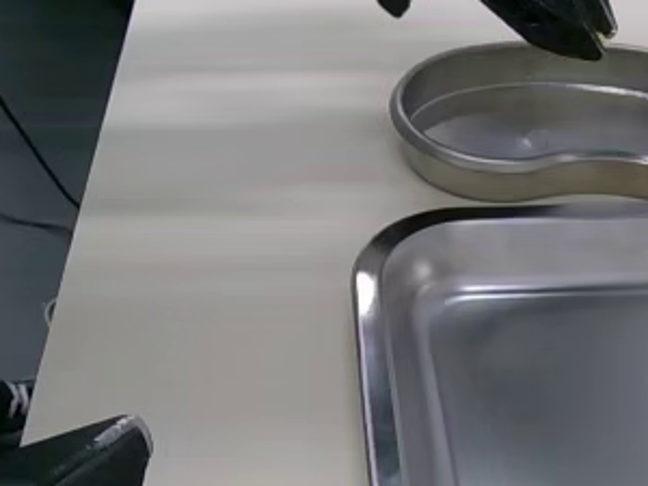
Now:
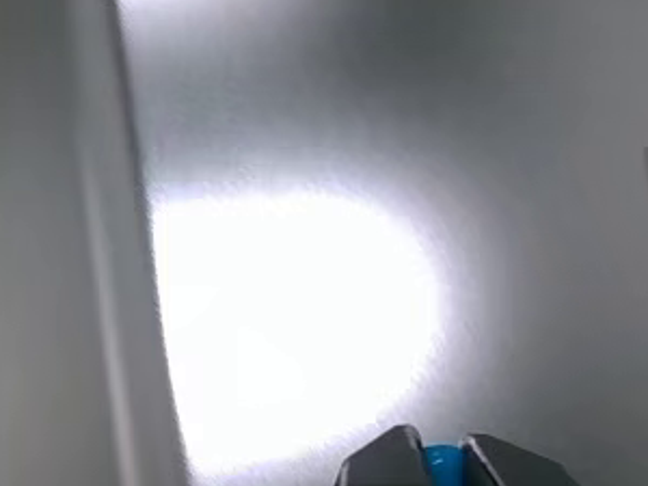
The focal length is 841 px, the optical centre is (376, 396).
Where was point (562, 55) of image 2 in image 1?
out of view
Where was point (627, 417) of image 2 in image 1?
out of view
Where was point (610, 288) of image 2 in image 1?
out of view
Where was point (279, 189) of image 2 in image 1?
out of view
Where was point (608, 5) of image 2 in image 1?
out of view
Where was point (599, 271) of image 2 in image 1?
out of view
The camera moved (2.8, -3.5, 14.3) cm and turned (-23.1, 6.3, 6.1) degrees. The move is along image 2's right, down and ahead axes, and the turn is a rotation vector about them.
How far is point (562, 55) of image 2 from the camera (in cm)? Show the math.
Same point in image 1: out of view, so can't triangulate
Estimated depth: about 13.6 cm
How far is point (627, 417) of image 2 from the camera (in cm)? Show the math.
Same point in image 1: out of view, so can't triangulate
Estimated depth: about 11.8 cm
